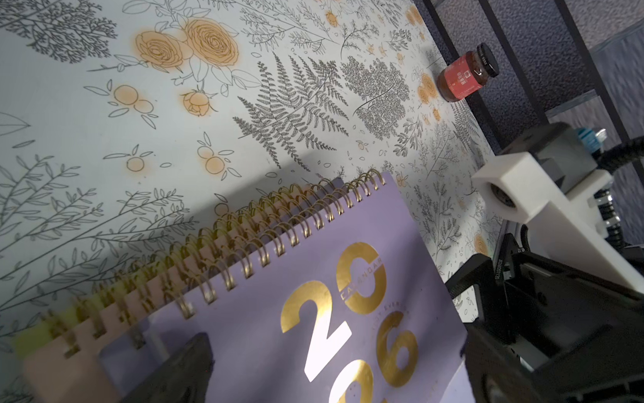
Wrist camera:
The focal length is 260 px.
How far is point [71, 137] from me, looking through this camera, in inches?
5.6

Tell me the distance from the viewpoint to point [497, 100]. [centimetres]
55.2

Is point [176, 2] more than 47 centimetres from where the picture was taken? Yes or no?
No.

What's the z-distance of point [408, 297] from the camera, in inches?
7.0

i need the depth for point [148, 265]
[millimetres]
141

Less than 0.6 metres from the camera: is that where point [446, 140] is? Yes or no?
Yes.

